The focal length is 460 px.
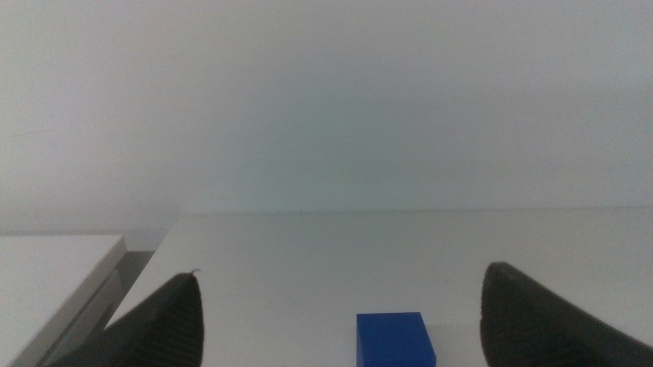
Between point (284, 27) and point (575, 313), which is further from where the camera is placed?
point (284, 27)

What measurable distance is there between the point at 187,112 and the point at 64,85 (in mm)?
155

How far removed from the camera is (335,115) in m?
0.60

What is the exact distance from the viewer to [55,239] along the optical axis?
592mm

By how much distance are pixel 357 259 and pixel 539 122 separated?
0.990 ft

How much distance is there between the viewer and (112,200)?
0.65 meters

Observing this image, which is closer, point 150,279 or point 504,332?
point 504,332

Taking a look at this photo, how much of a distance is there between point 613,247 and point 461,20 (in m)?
0.33

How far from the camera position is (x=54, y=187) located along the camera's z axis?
64.4 centimetres

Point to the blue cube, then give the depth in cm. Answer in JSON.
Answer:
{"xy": [395, 339], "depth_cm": 33.6}

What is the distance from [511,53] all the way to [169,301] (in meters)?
0.57

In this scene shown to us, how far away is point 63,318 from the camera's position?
45.5cm

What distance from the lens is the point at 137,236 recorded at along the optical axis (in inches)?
26.49

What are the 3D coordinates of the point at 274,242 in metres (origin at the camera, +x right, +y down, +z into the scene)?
(-0.064, 0.074, 0.581)

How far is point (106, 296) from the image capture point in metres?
0.54

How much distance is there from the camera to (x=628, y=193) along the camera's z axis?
2.110 ft

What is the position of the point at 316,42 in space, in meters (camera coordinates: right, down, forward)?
(-0.012, -0.174, 0.569)
